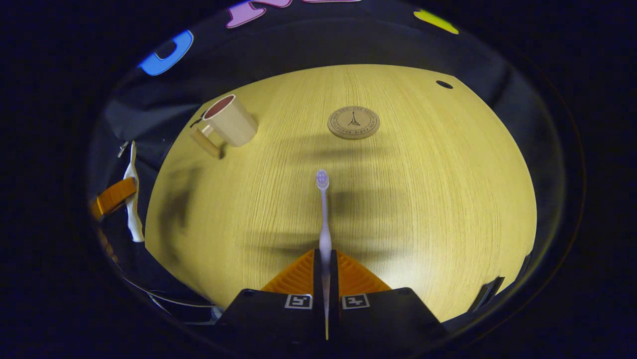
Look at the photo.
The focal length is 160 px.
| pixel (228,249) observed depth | 21.1 centimeters |
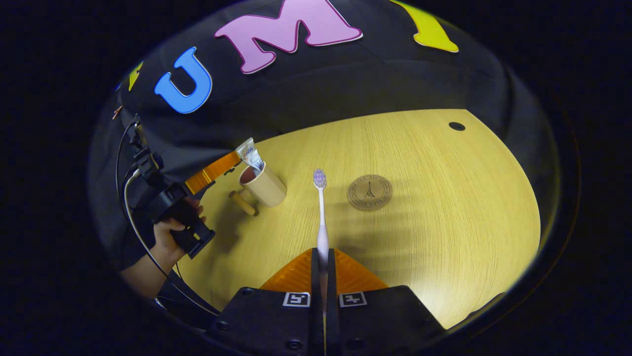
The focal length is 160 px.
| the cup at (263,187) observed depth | 33.1 centimeters |
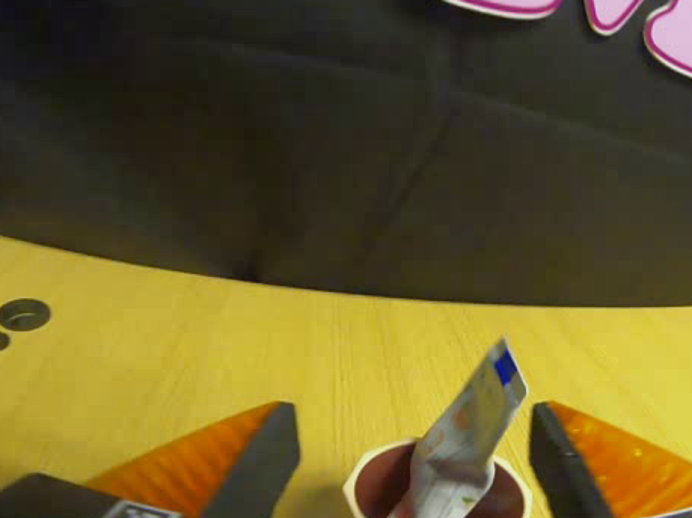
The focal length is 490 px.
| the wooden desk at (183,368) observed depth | 34.4 centimeters |
